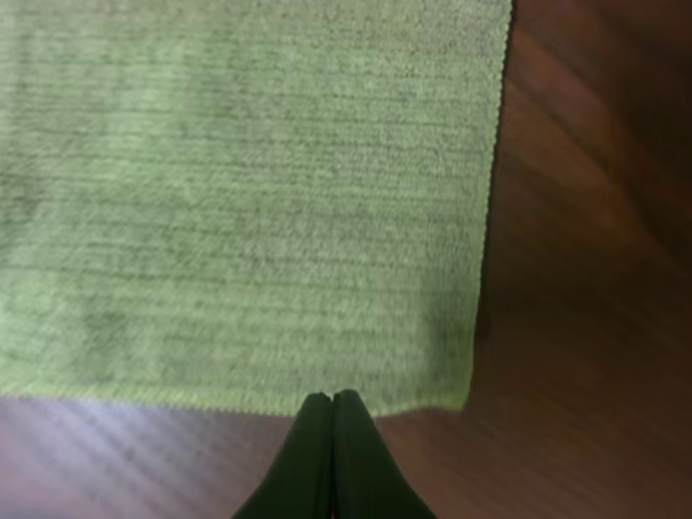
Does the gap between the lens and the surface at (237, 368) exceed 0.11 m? yes
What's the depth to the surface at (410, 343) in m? 0.153 m
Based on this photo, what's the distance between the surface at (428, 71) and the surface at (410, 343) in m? 0.086 m
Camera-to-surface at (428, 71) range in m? 0.146 m
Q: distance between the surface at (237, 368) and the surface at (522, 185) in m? 0.109 m
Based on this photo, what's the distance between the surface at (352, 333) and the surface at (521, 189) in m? 0.070 m
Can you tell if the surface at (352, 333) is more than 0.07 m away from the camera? yes
